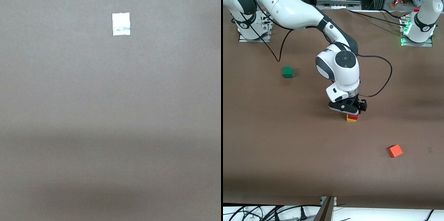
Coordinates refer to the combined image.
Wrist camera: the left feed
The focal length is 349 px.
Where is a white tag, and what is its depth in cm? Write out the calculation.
Position in the image: (122, 23)
Endpoints: (120, 12), (121, 35)
Size in the image = sqrt((121 - 120)^2 + (35 - 12)^2) = 23 px
Actual size: about 3.0 cm
Distance from the camera = focal length * actual size / size in the image = 349 * 3.0 / 23 = 45.5 cm
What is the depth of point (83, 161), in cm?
52.6
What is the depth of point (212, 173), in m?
0.529
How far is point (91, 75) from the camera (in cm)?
50.0
